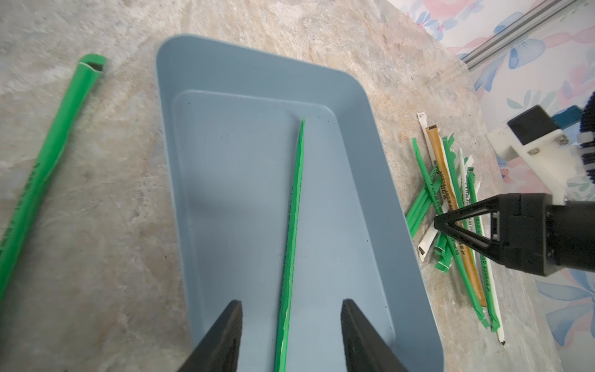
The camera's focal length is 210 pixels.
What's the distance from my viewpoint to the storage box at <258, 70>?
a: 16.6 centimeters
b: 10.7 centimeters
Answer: a
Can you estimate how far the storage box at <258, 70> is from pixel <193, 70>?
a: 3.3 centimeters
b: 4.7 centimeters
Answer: b
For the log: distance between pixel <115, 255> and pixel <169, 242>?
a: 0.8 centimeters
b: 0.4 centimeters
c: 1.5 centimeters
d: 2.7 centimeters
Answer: d
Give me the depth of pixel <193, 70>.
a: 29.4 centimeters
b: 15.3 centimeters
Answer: b
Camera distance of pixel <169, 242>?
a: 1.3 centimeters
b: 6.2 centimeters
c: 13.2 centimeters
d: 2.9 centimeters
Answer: c
